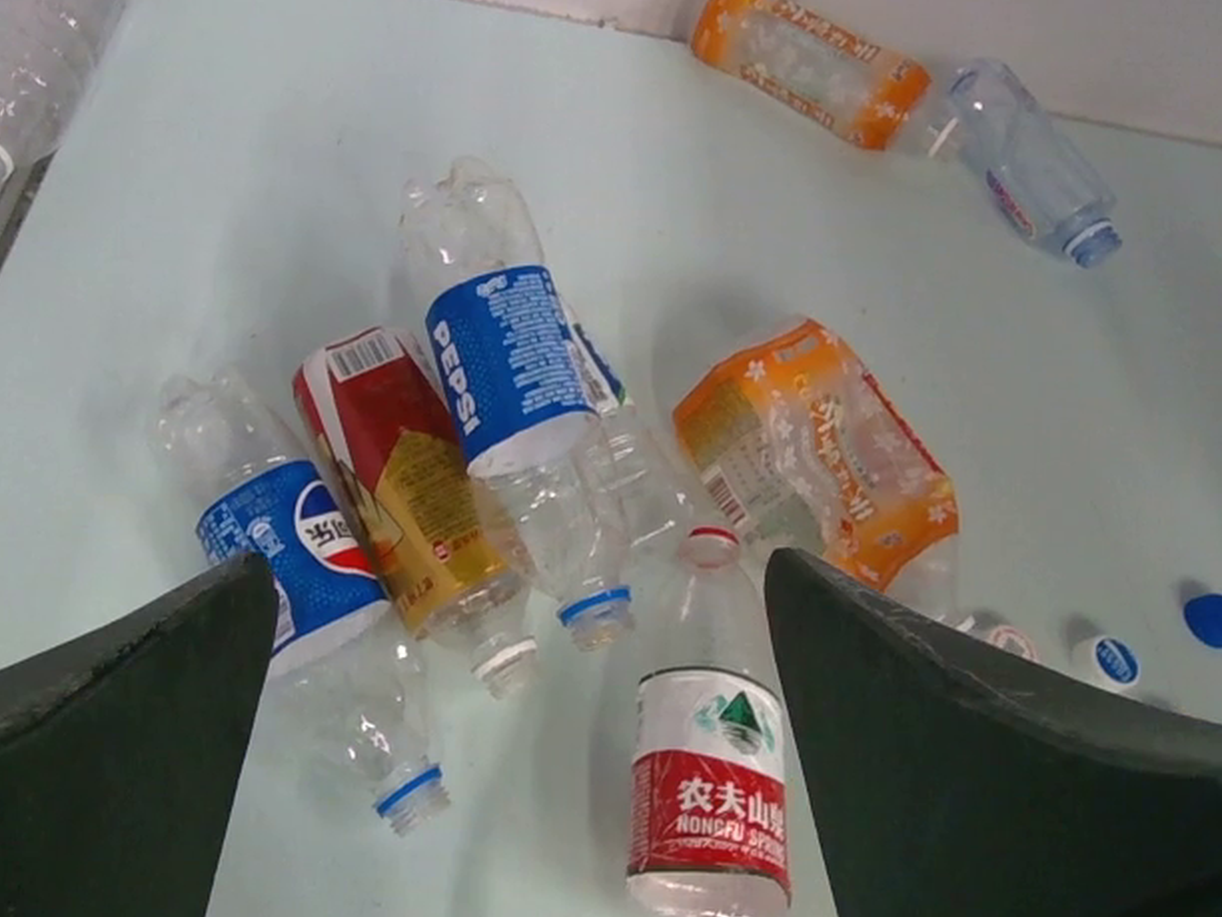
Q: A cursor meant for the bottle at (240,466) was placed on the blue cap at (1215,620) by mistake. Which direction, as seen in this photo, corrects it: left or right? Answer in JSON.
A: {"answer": "left"}
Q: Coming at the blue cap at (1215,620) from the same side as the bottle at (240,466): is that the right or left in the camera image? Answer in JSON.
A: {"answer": "left"}
